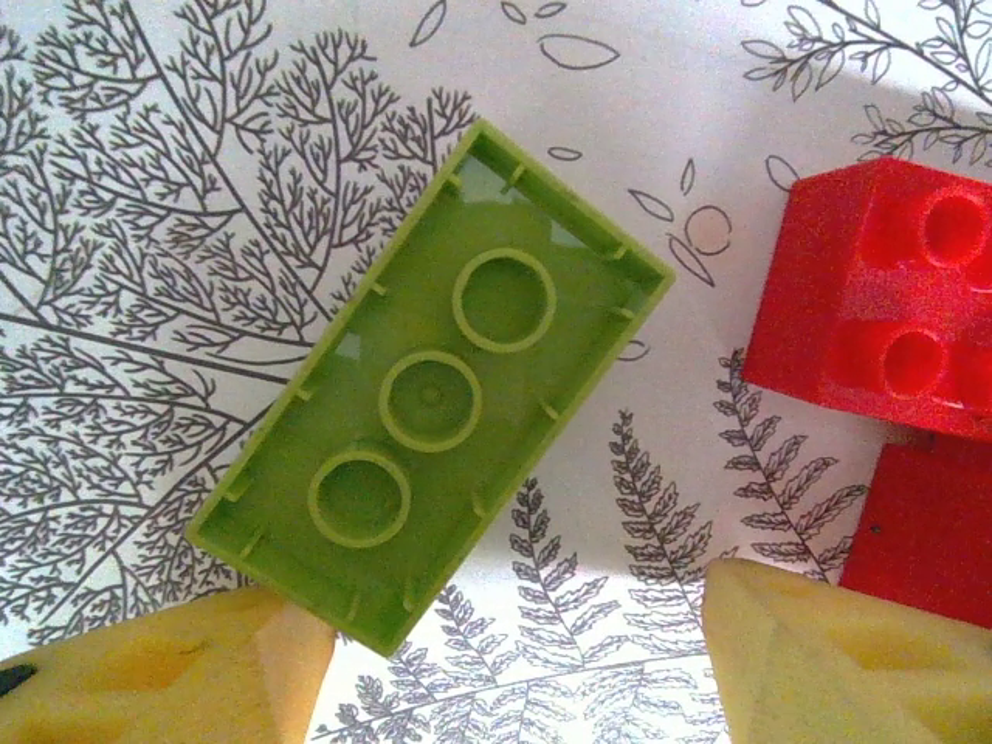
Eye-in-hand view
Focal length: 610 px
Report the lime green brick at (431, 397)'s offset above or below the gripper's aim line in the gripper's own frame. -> Move 3.3 cm up.
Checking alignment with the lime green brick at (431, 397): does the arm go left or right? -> Looks like left.
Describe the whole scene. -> A lime green toy brick lies upside down on a white surface printed with dark line drawings of branches, ferns and leaves, showing three round tubes inside it. Red toy brick pieces are partly in view at the right edge. Two yellowish gripper fingers reach in from the bottom corners.
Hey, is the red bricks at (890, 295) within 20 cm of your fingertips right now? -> yes
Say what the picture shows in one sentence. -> The picture shows an upturned green toy brick and some red brick pieces on a plant-patterned white surface, with yellowish gripper fingers at the bottom.
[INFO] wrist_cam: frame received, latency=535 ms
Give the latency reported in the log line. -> 535 ms
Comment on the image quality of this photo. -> The image is slightly soft and grainy, but the main objects are easy to make out.
